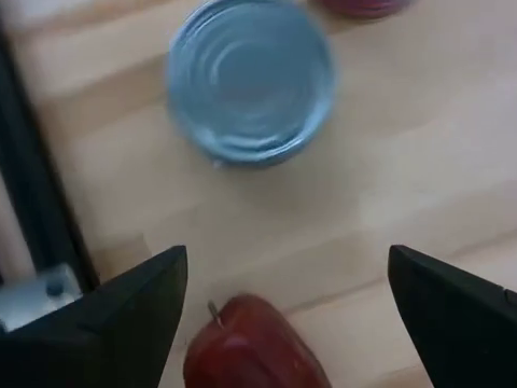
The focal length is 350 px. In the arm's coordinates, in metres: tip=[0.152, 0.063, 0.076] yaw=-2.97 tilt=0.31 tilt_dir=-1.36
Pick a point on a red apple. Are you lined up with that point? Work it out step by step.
Red apple: at (249, 351)
Where the gripper would land: (278, 223)
Offset right in the image ≈ -0.015 m
Offset up in the image ≈ -0.053 m
Image right, in the arm's axes = (cos(yaw), sin(yaw)) = (cos(-2.97), sin(-2.97)) = (-0.985, -0.171)
Image up, in the arm's axes = (-sin(yaw), cos(yaw)) = (0.171, -0.985)
Move = offset right × image right + offset up × image up = -0.015 × (-0.985, -0.171) + (-0.053) × (0.171, -0.985) = (0.006, 0.055) m
Goal = tip + move = (0.152, 0.063) + (0.006, 0.055) = (0.158, 0.118) m
Length of the move = √(0.006² + 0.055²) = 0.055 m
Lined up (within 0.02 m)? 0.055 ≥ 0.02, so no
